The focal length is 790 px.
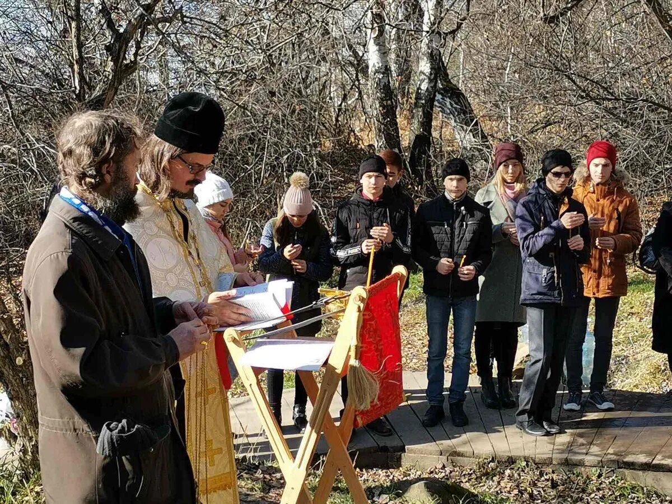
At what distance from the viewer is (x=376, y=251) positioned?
17.1 feet

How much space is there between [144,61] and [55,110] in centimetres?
116

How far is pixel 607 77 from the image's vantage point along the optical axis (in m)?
9.89

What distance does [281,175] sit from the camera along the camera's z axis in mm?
10727

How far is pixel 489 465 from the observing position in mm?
4723

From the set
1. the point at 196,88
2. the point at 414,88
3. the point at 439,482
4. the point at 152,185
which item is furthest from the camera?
the point at 414,88

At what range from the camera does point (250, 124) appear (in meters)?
10.4

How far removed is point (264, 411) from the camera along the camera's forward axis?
3.20 metres

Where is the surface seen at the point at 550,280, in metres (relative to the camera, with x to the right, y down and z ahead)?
(1.31, 0.18, 4.79)

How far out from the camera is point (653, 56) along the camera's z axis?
9898 mm

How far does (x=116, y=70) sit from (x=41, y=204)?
8.03 feet

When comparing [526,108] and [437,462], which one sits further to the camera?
[526,108]

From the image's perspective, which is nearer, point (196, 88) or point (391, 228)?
point (391, 228)

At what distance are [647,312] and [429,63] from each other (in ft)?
16.2

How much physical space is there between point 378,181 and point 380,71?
5.58 meters

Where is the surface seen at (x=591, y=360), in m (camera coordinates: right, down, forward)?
(2.10, 0.90, 6.47)

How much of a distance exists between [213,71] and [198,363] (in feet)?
19.9

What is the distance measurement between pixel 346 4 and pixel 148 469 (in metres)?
6.85

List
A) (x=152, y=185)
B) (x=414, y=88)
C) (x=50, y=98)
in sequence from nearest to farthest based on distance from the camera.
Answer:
(x=152, y=185)
(x=50, y=98)
(x=414, y=88)

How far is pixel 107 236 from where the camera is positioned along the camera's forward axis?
7.63ft

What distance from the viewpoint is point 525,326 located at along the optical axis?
7445 mm

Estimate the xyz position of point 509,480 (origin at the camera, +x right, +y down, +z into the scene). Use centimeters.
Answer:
(101, 134, 461)

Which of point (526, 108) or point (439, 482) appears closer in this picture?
point (439, 482)
